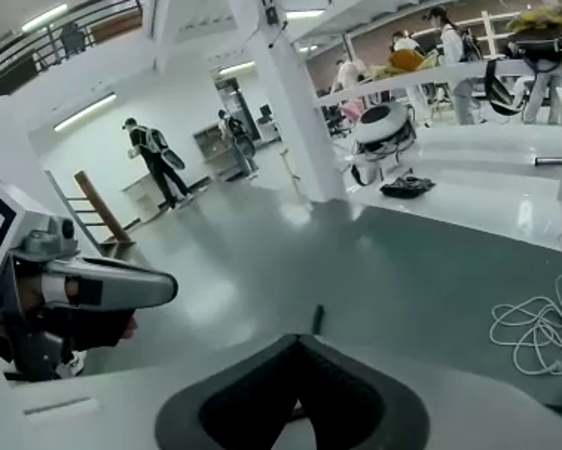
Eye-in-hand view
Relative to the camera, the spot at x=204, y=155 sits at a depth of 14.8 ft.
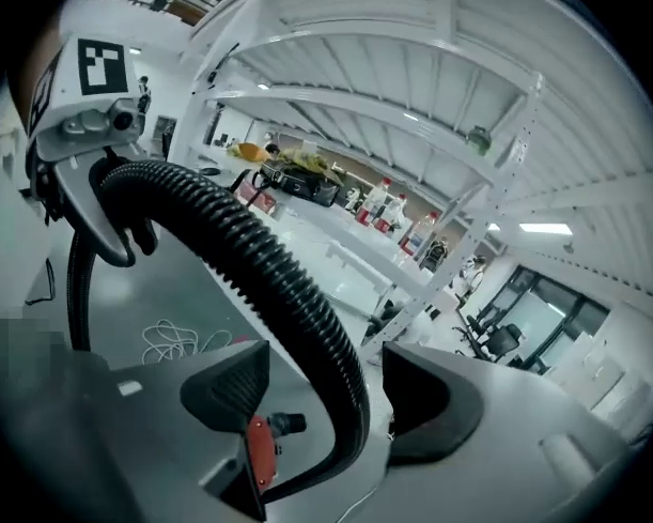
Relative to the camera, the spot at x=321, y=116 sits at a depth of 2.3 ft.
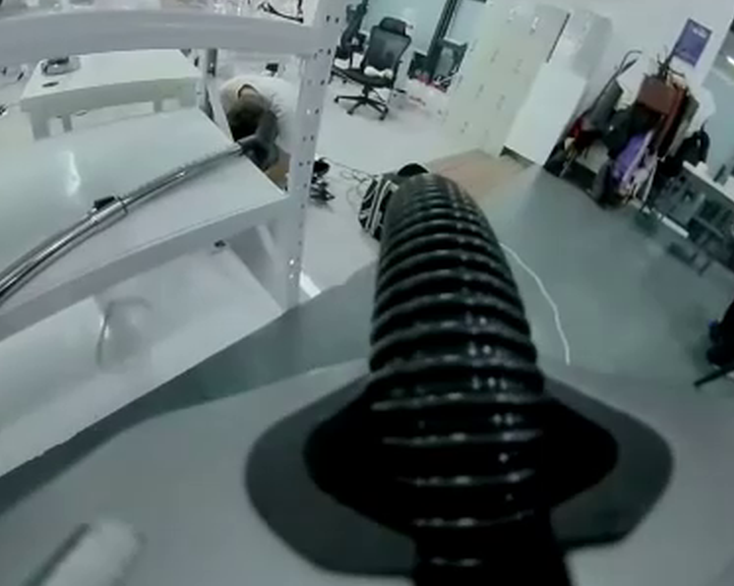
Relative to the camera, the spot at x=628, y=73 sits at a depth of 4.8 ft.
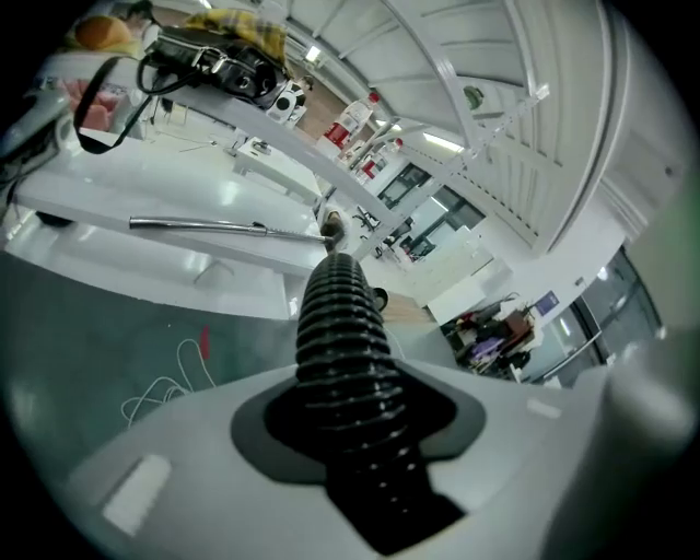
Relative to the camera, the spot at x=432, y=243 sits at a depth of 13.4 ft.
